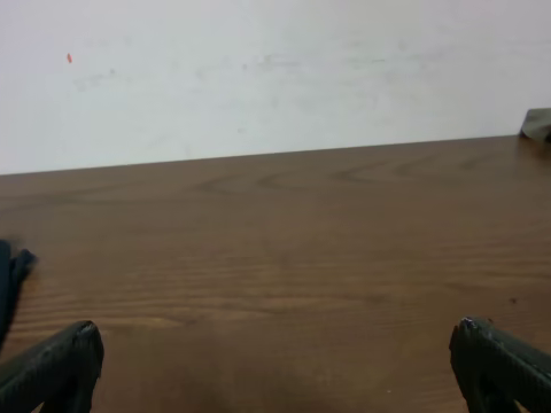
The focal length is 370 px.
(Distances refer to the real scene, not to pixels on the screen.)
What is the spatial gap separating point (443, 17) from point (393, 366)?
501 millimetres

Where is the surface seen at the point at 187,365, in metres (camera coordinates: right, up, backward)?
(-0.067, -0.121, -0.283)

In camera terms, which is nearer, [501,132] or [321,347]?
[321,347]

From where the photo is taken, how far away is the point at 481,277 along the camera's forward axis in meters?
0.35

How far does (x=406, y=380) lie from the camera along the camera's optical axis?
0.871 ft

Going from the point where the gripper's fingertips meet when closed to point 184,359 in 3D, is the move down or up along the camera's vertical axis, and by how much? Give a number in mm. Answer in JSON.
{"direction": "down", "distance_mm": 84}

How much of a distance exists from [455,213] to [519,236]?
0.07 m

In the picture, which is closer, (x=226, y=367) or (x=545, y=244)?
(x=226, y=367)

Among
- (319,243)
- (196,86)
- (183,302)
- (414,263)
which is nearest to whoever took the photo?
(183,302)

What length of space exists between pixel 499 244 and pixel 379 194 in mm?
154

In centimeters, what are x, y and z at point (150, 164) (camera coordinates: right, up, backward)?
(-20.0, 6.7, -59.9)

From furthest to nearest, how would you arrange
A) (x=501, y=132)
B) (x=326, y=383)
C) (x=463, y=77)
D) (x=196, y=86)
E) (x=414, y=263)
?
(x=501, y=132), (x=463, y=77), (x=196, y=86), (x=414, y=263), (x=326, y=383)

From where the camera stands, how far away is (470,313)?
316 millimetres

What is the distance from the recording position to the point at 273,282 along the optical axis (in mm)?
358

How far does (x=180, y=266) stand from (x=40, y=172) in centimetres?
36.5

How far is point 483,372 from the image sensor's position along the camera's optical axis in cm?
8.2

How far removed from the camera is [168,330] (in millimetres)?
312

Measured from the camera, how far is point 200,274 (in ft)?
1.22

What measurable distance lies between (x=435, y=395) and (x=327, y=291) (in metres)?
0.12

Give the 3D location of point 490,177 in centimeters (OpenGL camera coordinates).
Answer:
(30.5, 4.2, -52.5)

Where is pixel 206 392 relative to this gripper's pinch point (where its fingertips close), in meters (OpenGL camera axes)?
(-0.049, -0.098, -0.168)

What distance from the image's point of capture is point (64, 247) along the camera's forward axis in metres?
0.42

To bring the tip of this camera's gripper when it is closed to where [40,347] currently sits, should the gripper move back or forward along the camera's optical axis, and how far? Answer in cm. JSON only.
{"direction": "back", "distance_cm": 2.0}

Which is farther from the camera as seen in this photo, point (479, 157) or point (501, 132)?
point (501, 132)

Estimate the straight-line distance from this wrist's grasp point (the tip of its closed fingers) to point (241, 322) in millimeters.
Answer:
232

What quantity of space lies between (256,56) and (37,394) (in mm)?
531

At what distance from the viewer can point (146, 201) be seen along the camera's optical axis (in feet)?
1.64
